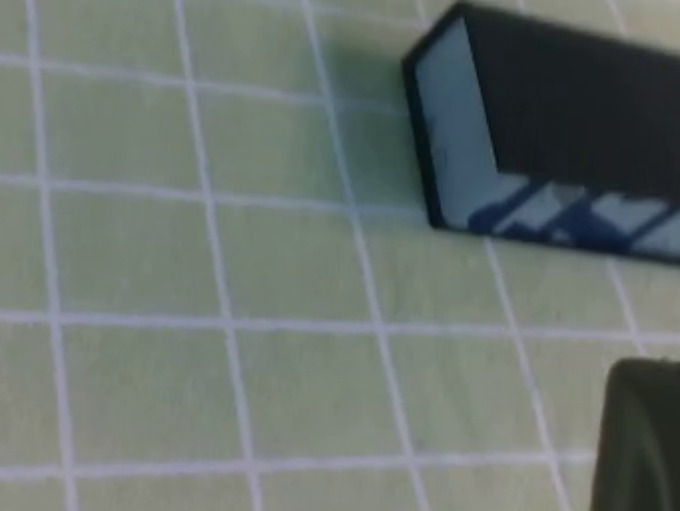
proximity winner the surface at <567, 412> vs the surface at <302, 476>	the surface at <302, 476>
